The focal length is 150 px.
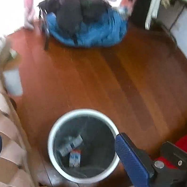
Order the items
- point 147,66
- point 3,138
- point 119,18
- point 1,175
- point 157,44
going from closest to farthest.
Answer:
1. point 1,175
2. point 3,138
3. point 119,18
4. point 147,66
5. point 157,44

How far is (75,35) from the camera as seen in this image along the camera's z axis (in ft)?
2.836

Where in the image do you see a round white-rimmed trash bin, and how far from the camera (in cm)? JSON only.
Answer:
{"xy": [58, 167], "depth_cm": 39.0}

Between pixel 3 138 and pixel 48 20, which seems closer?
pixel 3 138

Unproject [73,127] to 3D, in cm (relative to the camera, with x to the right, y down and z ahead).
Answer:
(-8.1, 13.9, 57.8)

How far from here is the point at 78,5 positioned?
31.22 inches

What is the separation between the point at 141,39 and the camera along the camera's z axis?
1347 mm

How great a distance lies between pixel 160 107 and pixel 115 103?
1.319 ft

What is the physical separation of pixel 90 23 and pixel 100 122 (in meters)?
0.637

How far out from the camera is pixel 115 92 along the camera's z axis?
0.934 meters

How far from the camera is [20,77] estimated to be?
77.7cm

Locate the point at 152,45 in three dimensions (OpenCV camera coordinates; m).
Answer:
(0.626, -0.470, 1.356)

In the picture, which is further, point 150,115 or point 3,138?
point 150,115

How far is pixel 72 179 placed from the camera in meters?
0.386

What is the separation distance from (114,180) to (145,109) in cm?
50.5

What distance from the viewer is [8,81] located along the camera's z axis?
0.568 meters

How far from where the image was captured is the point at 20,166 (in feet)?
0.790

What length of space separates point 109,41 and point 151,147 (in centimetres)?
77.7
